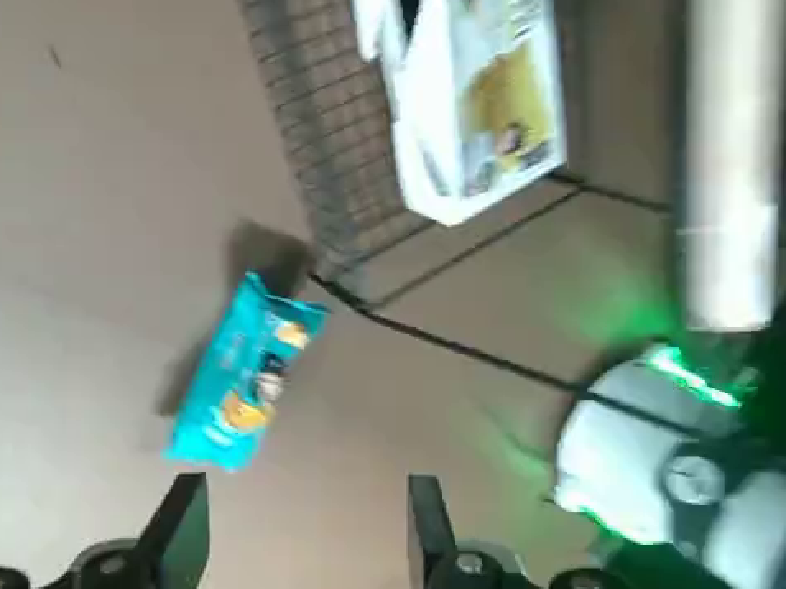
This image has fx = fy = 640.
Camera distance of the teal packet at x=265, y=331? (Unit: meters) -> The depth is 0.348 meters.
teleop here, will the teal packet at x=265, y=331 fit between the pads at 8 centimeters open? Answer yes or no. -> Yes.
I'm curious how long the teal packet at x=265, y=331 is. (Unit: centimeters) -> I'd say 10.6 centimeters.
